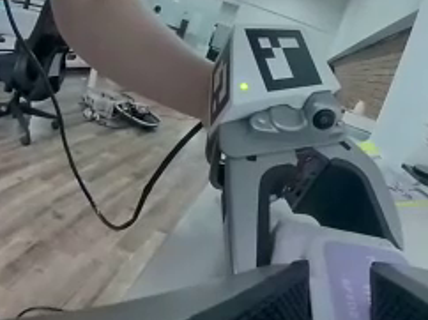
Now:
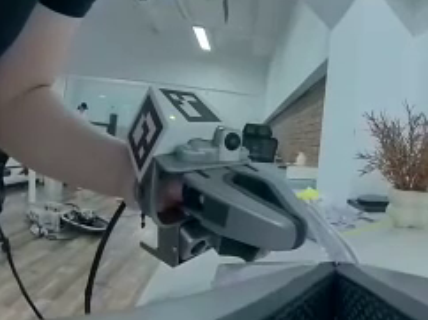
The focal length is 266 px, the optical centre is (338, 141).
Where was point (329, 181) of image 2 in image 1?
[388, 140]
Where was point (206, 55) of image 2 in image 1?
out of view
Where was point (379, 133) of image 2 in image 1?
out of view
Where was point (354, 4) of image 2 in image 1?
out of view
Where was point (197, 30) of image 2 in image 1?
out of view
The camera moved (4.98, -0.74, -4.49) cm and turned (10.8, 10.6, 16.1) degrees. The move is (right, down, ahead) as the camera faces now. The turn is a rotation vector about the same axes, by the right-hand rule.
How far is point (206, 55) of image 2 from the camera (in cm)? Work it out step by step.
In image 1: out of view, so can't triangulate
Estimated depth ≈ 488.0 cm
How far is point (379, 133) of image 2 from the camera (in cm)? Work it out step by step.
In image 1: out of view, so can't triangulate
Estimated depth ≈ 61.8 cm
